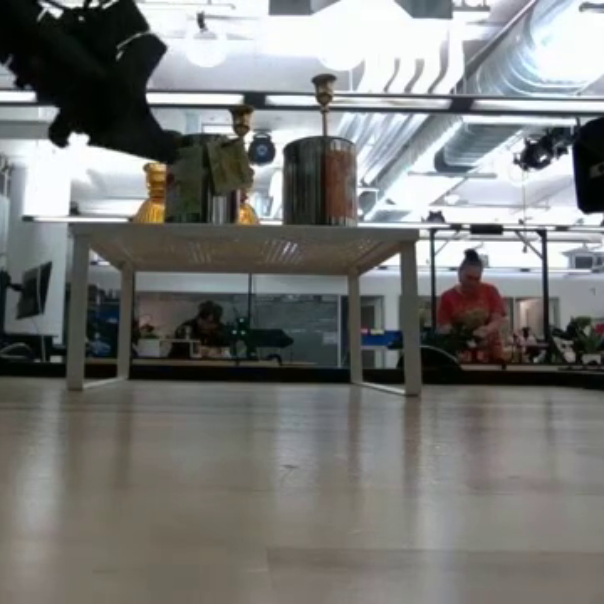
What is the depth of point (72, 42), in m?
0.431
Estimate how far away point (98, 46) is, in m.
0.442
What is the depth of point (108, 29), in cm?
44.7
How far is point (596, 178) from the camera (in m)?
0.427
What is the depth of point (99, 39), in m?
0.441
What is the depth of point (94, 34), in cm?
43.9
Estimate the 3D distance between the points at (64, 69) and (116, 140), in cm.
7.4
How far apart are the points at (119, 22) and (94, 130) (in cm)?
9.0
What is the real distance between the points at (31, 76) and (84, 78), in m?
0.042
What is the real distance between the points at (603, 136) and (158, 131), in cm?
33.4
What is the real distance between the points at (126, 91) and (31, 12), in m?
0.105
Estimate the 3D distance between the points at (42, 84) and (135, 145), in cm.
8.8
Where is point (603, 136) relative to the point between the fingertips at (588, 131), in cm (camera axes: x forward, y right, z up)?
-0.6, 0.5, -0.5
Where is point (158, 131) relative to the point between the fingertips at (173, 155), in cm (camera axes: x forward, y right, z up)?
-2.2, -1.1, 1.5
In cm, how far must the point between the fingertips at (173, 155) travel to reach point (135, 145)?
4.2
